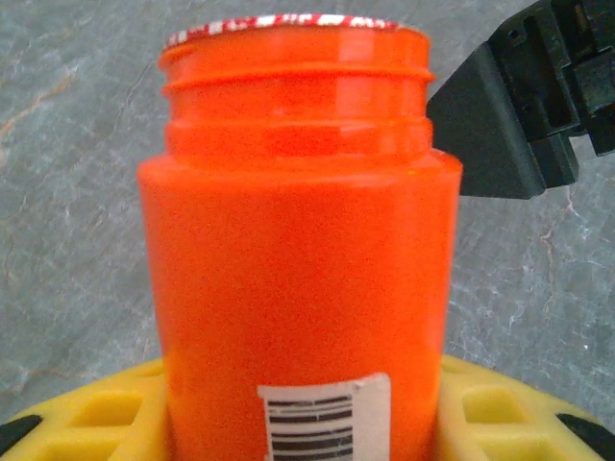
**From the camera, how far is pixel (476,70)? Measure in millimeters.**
135 millimeters

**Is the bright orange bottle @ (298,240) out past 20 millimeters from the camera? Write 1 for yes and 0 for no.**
1

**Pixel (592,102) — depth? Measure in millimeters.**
128 millimeters

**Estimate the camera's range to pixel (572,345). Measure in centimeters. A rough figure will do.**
26 centimeters

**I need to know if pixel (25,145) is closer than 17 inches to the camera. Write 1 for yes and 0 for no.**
1

